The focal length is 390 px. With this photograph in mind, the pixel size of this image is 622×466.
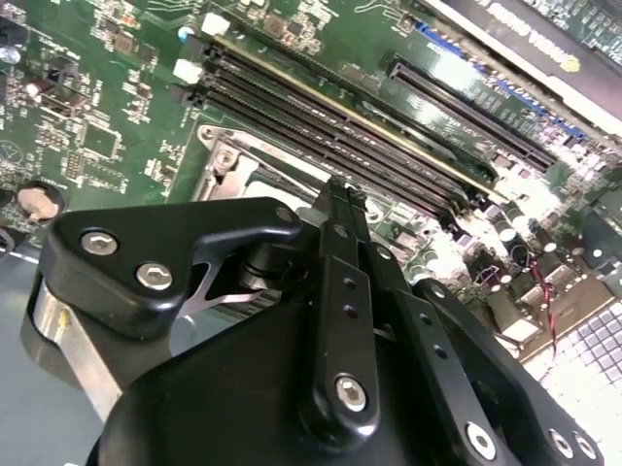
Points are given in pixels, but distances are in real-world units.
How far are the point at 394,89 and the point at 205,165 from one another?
95 millimetres

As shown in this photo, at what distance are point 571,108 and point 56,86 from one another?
193 millimetres

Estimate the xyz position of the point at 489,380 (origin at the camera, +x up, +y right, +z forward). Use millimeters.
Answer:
(-36, 44, 93)

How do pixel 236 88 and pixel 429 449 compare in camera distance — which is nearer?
pixel 429 449

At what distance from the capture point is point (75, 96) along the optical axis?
0.561 ft

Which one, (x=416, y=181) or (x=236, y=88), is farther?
(x=416, y=181)

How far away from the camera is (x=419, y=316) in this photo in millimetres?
90

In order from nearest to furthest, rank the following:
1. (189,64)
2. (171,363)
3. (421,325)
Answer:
(171,363), (421,325), (189,64)

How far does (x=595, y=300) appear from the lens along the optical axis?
19.6 centimetres

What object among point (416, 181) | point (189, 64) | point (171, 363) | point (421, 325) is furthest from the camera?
point (416, 181)

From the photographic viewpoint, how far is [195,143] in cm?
18.5

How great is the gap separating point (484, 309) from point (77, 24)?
25.4cm

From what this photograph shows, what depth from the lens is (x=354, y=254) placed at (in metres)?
0.108

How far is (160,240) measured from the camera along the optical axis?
0.265 ft

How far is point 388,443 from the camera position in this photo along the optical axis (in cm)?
6.5

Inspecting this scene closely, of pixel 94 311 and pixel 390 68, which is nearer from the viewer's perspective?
pixel 94 311

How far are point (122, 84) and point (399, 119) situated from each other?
12.4 centimetres

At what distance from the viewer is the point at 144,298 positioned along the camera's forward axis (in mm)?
67

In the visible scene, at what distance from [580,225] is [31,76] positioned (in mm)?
280

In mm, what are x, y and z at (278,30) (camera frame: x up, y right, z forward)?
(81, -12, 154)

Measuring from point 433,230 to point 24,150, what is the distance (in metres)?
0.215

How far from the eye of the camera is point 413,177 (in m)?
0.188

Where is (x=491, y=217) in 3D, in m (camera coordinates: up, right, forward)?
(0.007, 0.097, 0.205)
